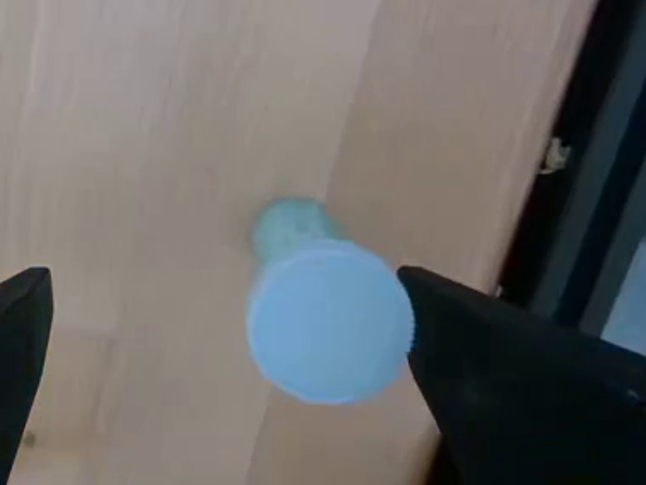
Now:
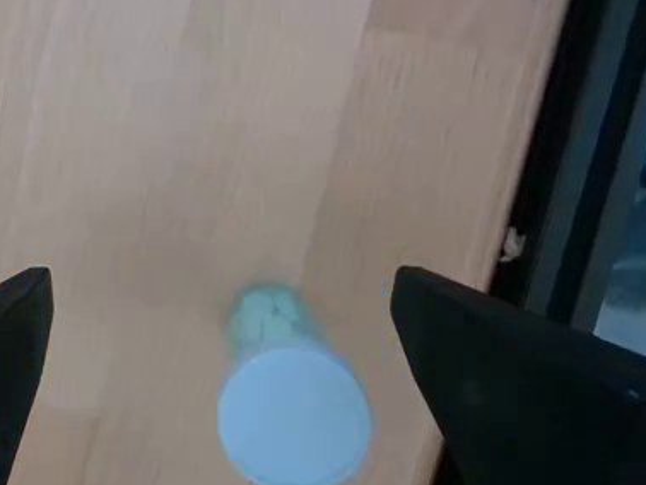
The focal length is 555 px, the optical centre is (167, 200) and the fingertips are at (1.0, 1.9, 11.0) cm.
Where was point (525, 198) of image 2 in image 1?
[572, 108]
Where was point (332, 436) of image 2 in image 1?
[371, 342]
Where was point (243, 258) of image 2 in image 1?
[264, 175]
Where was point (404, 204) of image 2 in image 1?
[439, 114]
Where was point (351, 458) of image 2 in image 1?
[390, 362]
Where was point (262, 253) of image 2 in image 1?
[284, 170]
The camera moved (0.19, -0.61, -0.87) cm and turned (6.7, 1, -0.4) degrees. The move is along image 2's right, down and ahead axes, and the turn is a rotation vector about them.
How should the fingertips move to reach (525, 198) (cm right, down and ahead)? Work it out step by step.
Match in image 1: (572, 108)
Lens distortion: small
With the camera's turn undone = (572, 108) rotated by (-6.7, -1, 0.4) degrees = (553, 177)
Shift in x = 553 − 525 = 28 px
Pixels from centre = 553 − 167 = 386 px
Depth = (focal length × move right − pixels from centre × move ahead) ÷ shift = (555 × 0.19 − 386 × (-0.87)) ÷ 28 = (105.45 − (-335.82)) ÷ 28 = 441.27 ÷ 28 = 15.8 cm
Right of the camera = (x − centre x) × depth ÷ focal length = (525 − 167) × 15.8 ÷ 555 = 10.2 cm
Down from the camera = (y − centre y) × depth ÷ focal length = (198 − 200) × 15.8 ÷ 555 = -0.1 cm
From the fingertips = (right, down, depth) − fingertips = (10.2, -0.1, 15.8) − (1.0, 1.9, 11.0) = (9.2, -2.0, 4.8) cm
Is that point where the fingertips would close? no
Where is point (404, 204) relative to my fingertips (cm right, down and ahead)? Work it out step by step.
Match in image 1: (439, 114)
Lens distortion: small
With the camera's turn undone = (439, 114) rotated by (-6.7, -1, 0.4) degrees = (425, 182)
Shift in y = 182 − 204 = -22 px
Pixels from centre = 182 − 200 = -18 px
Depth = (focal length × move down − pixels from centre × move ahead) ÷ shift = (555 × (-0.61) − (-18) × (-0.87)) ÷ (-22) = (-338.55 − 15.66) ÷ (-22) = -354.21 ÷ (-22) = 16.1 cm
Right of the camera = (x − centre x) × depth ÷ focal length = (404 − 167) × 16.1 ÷ 555 = 6.9 cm
Down from the camera = (y − centre y) × depth ÷ focal length = (204 − 200) × 16.1 ÷ 555 = 0.1 cm
From the fingertips = (right, down, depth) − fingertips = (6.9, 0.1, 16.1) − (1.0, 1.9, 11.0) = (5.9, -1.8, 5.1) cm
Is that point where the fingertips would close? no
